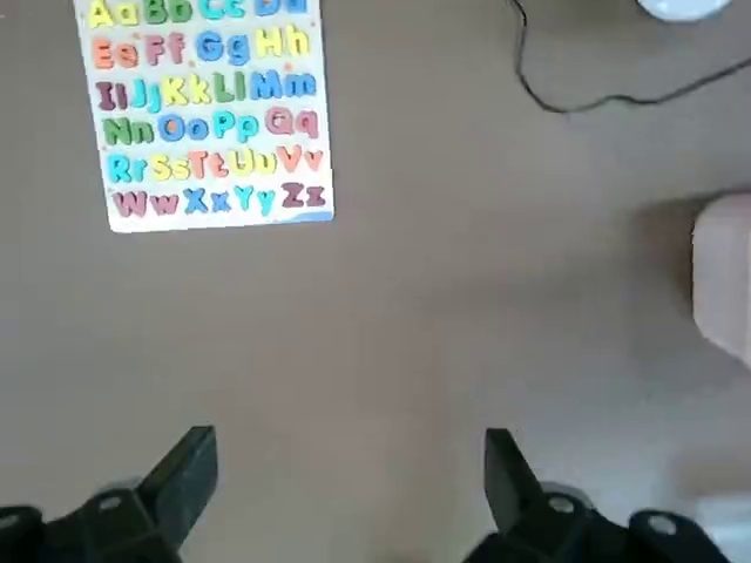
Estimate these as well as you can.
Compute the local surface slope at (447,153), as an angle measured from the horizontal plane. 0 deg
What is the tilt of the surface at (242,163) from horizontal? 1 deg
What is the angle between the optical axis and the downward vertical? 10 deg
